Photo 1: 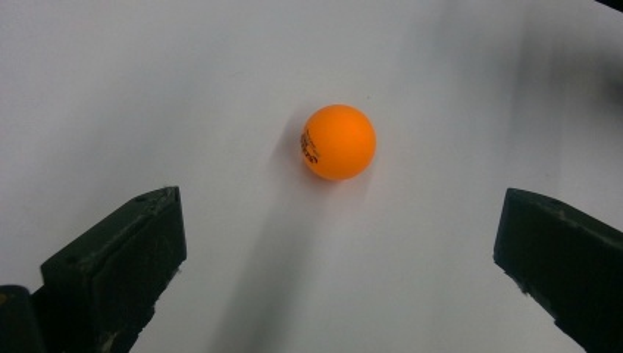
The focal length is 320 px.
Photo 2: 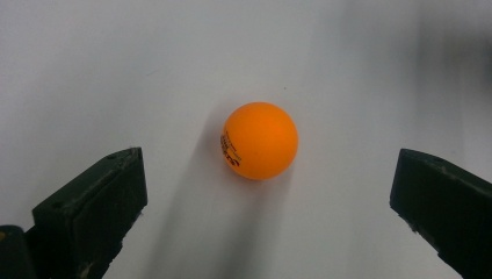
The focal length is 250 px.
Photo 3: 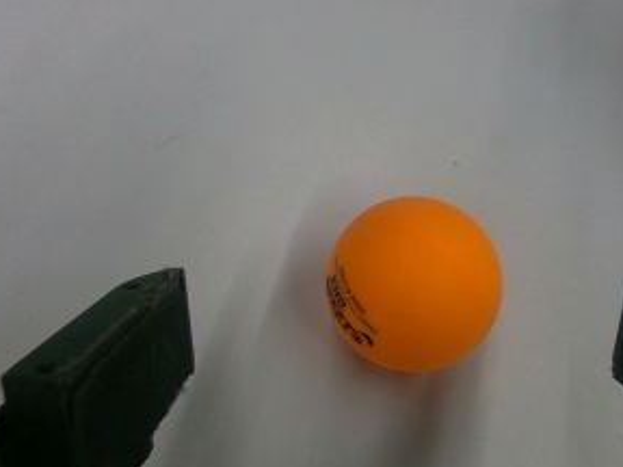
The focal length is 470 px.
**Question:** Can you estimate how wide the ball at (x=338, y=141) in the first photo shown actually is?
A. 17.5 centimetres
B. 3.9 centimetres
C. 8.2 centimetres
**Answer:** B

